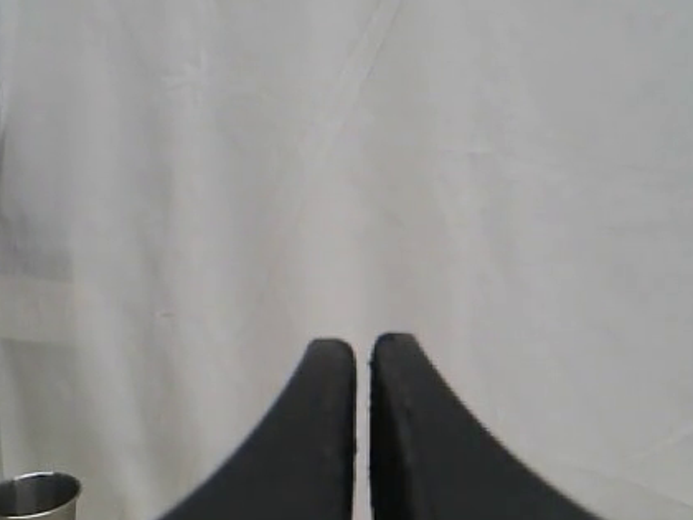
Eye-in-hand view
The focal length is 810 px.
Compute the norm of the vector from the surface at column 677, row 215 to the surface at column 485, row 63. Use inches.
8.2
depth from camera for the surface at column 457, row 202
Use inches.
29.5
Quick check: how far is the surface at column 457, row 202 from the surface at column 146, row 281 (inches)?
14.0
